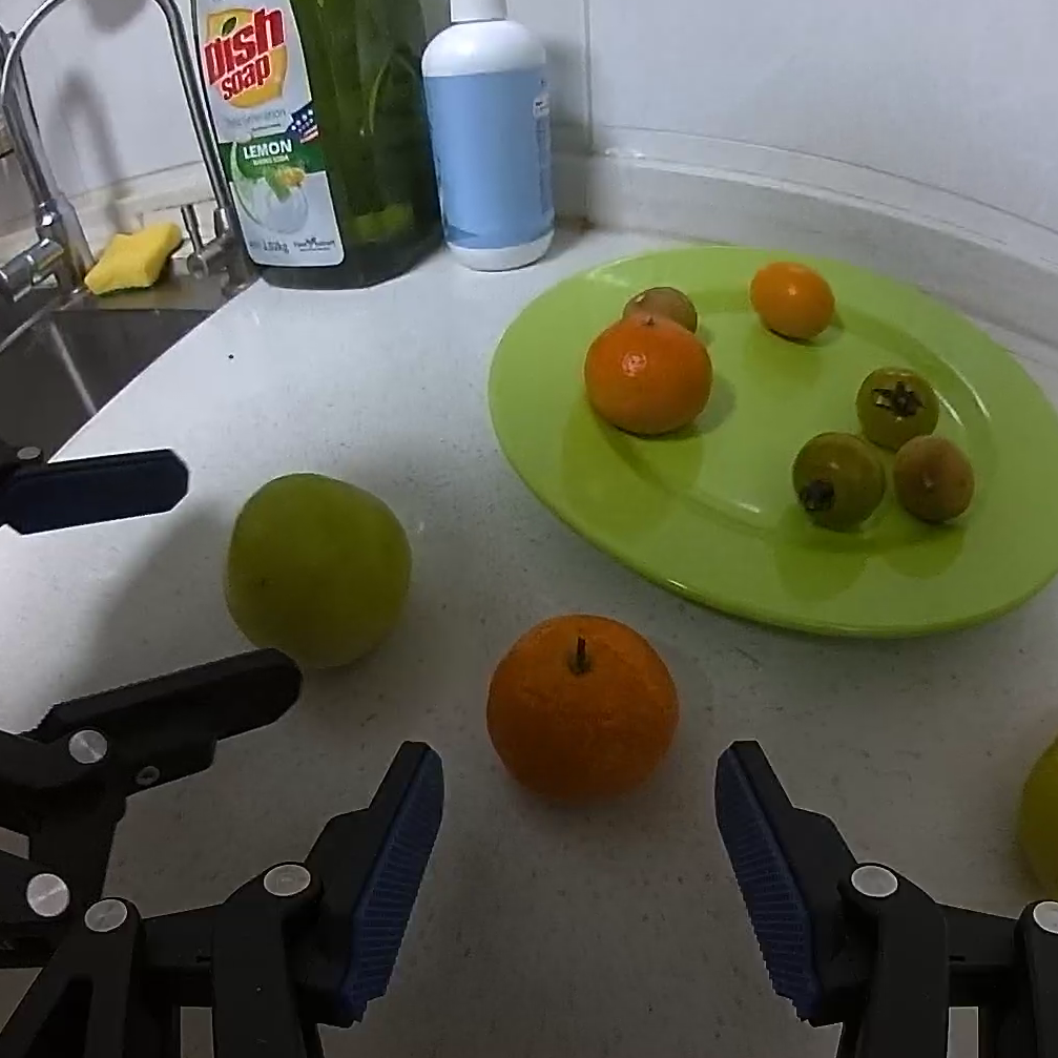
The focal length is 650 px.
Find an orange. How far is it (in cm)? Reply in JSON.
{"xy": [583, 707], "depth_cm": 12.2}
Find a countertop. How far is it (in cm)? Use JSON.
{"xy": [318, 362], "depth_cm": 26.5}
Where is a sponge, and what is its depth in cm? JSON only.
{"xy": [128, 257], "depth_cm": 38.9}
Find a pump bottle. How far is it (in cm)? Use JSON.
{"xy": [486, 109], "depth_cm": 23.6}
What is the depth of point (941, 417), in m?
0.22
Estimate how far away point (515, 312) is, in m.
0.28
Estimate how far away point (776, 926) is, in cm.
7.9
